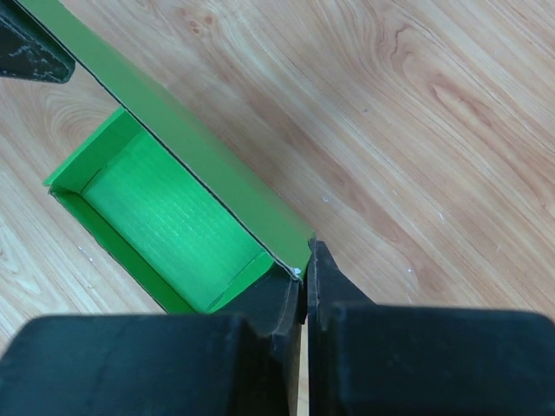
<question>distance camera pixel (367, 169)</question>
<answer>From the viewpoint of this photo, pixel (367, 169) is 23.7 centimeters away.</answer>
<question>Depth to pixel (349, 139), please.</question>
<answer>Pixel (349, 139) sits 23.9 centimeters from the camera.</answer>
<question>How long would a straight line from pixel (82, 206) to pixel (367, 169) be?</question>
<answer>distance from pixel (82, 206) to pixel (367, 169) is roughly 17.4 centimeters</answer>
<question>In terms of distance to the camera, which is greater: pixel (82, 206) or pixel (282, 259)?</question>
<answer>For pixel (82, 206) versus pixel (282, 259), the deeper object is pixel (82, 206).</answer>
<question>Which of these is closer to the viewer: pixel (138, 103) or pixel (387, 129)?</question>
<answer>Of pixel (387, 129) and pixel (138, 103), the one nearer the lens is pixel (138, 103).</answer>
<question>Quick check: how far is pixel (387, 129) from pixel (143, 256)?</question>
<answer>The distance of pixel (387, 129) from pixel (143, 256) is about 17.1 centimeters.</answer>
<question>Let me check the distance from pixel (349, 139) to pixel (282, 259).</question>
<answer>From pixel (349, 139) to pixel (282, 259) it is 15.6 centimeters.</answer>
